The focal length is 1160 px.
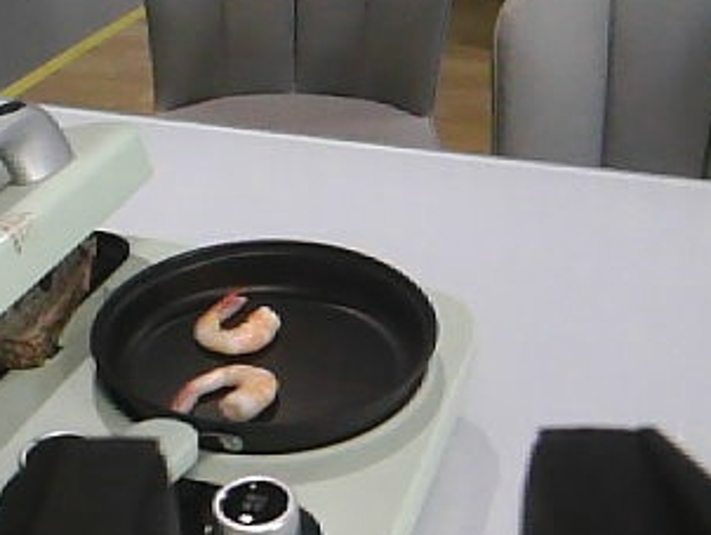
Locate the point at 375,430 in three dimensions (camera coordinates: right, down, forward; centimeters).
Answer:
(0.9, 7.0, 50.6)

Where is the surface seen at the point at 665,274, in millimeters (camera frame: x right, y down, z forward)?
(200, 4, 758)

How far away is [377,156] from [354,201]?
0.084m

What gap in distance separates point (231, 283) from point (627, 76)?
0.819 m

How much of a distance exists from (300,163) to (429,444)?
0.437 meters

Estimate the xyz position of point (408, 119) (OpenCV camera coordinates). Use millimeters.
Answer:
(81, -228, 1772)

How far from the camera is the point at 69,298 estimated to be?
1.921ft

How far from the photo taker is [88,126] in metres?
0.620

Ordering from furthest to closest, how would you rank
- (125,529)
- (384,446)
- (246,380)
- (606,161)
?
(606,161) > (246,380) > (384,446) > (125,529)

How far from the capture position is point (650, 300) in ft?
2.398

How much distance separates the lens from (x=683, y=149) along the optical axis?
4.361ft

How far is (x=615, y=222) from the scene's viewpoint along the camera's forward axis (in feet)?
2.702

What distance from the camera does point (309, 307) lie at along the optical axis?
0.606 metres

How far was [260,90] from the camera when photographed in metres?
1.860

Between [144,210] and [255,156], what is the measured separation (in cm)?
12.1

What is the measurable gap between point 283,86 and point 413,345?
1.364 metres

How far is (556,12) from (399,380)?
81.5cm

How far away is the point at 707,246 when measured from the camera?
794 millimetres

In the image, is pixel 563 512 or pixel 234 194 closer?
pixel 563 512

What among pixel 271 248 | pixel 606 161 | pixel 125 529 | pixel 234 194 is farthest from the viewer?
pixel 606 161

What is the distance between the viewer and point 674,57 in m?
1.298

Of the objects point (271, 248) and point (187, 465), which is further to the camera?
point (271, 248)
